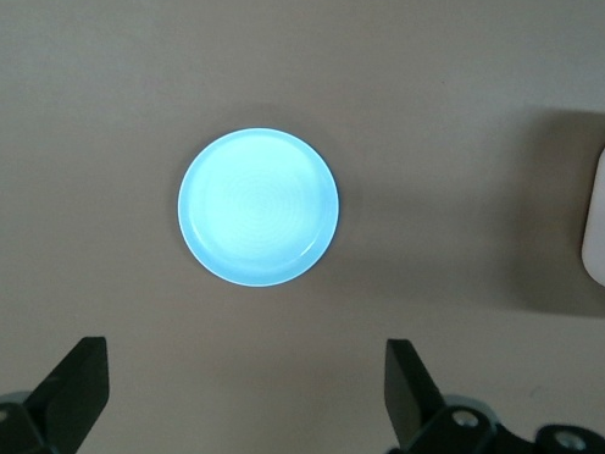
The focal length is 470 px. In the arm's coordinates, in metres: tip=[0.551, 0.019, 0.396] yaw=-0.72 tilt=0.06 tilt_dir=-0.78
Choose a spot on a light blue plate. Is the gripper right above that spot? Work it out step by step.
Light blue plate: pixel (260, 203)
Going straight down, the gripper lands at: (247, 209)
Offset right in the image ≈ 0.015 m
Offset up in the image ≈ 0.007 m
Image right, in the arm's axes = (cos(yaw), sin(yaw)) = (cos(-0.72), sin(-0.72)) = (0.752, -0.659)
Image up, in the arm's axes = (-sin(yaw), cos(yaw)) = (0.659, 0.752)
Move = offset right × image right + offset up × image up = 0.015 × (0.752, -0.659) + 0.007 × (0.659, 0.752) = (0.016, -0.005) m
New position = tip + move = (0.551, 0.019) + (0.016, -0.005) = (0.567, 0.014) m
Length of the move = √(0.016² + (-0.005)²) = 0.017 m
Lined up (within 0.02 m)? 0.017 < 0.02, so yes
